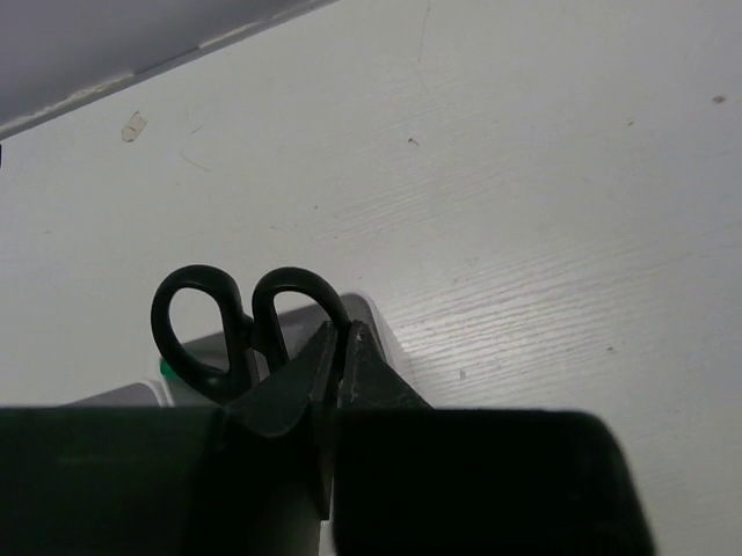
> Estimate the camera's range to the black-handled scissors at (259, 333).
15.9 centimetres
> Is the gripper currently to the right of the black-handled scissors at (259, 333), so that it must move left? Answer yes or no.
yes
